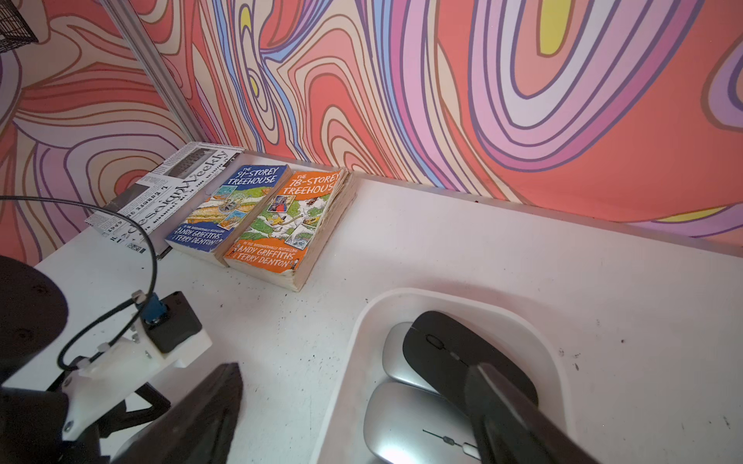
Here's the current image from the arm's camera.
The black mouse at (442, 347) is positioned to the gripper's right.
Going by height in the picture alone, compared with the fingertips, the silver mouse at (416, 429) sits lower.
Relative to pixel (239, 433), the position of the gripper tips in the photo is higher.
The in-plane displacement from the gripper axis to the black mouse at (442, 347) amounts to 7.2 cm right and 9.8 cm down.
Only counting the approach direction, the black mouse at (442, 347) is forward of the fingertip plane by 9.9 cm.
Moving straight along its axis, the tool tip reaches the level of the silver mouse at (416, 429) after 6.2 cm.
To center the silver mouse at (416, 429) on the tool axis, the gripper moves 4.7 cm right and 14.5 cm down.
